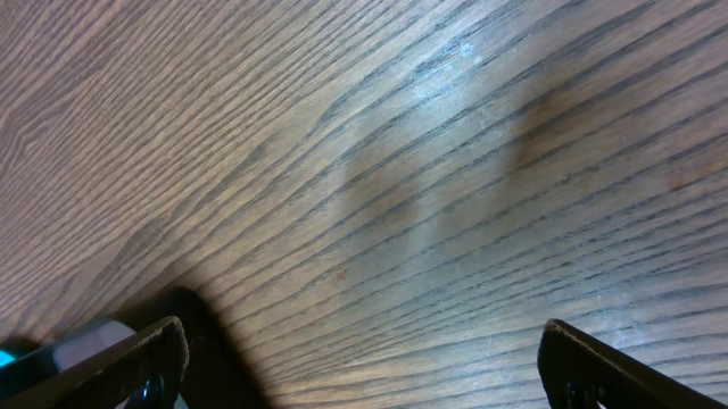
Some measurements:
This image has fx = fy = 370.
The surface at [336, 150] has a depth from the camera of 16.1cm.
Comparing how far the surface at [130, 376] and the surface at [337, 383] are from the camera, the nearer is the surface at [130, 376].
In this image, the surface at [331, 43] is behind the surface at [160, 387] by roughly 6.4cm.
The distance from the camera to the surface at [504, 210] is 14.5cm.
